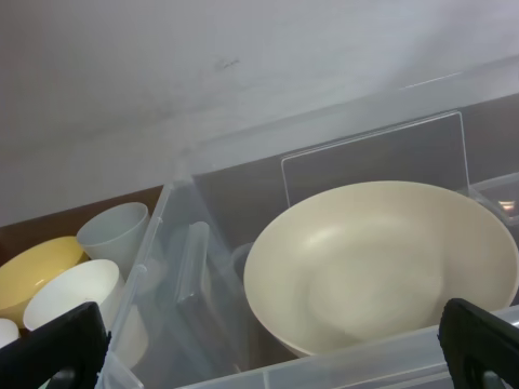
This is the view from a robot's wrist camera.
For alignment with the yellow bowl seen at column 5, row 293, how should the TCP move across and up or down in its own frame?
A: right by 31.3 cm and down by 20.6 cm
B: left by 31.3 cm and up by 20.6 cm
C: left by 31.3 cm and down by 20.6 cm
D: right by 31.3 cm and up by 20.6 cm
C
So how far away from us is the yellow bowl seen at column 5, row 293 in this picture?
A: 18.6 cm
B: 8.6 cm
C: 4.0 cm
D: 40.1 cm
D
